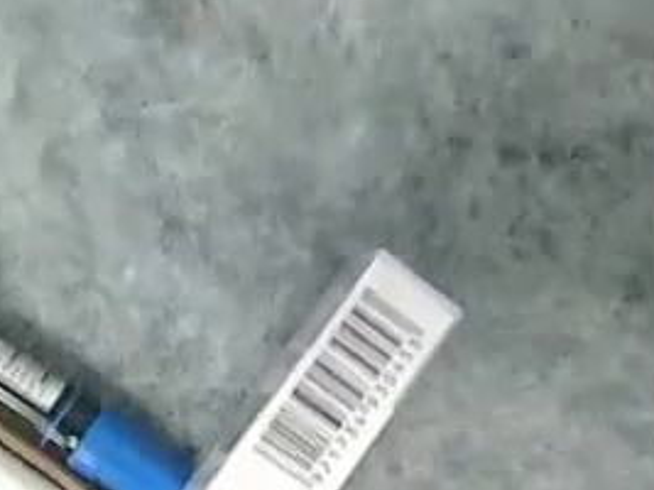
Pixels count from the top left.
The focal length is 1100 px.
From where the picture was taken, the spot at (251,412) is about 6.3 in away.
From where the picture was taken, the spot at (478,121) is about 6.8 in away.
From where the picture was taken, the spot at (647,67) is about 6.8 in away.
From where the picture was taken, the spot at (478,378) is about 6.9 in away.
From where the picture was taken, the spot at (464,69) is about 6.7 in away.
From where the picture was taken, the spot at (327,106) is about 6.7 in away.
